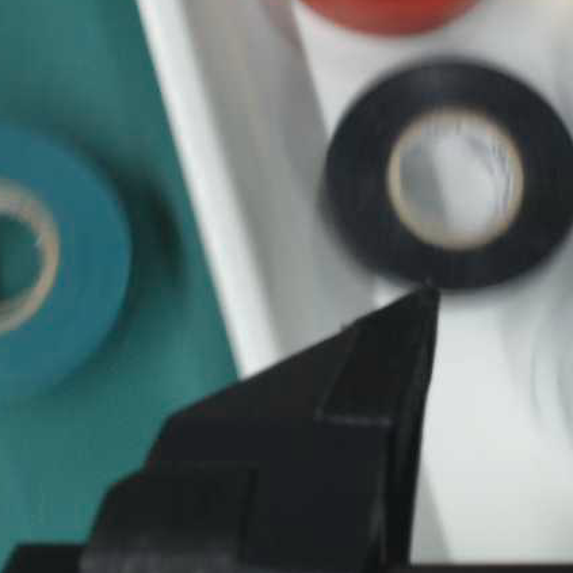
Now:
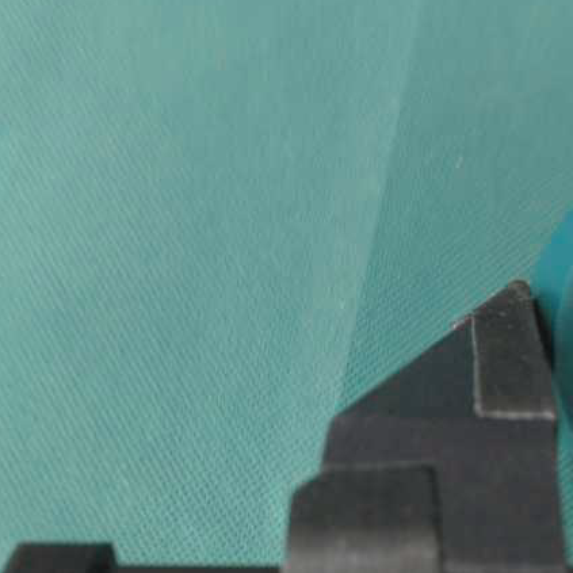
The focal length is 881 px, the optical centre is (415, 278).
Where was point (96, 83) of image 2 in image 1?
out of view
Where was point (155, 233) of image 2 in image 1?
out of view
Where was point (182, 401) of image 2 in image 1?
out of view
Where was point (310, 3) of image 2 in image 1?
out of view
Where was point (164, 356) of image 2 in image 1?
out of view
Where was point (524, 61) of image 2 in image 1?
out of view
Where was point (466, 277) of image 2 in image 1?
out of view
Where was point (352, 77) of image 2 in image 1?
out of view
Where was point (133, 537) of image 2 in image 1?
out of view
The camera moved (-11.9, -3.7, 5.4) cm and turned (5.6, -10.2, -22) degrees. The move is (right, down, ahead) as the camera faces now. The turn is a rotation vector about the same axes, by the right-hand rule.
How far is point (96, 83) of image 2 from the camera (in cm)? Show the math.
In image 1: out of view, so can't triangulate
Depth ≈ 19.9 cm
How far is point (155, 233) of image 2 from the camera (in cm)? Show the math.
In image 1: out of view, so can't triangulate
Depth ≈ 19.6 cm
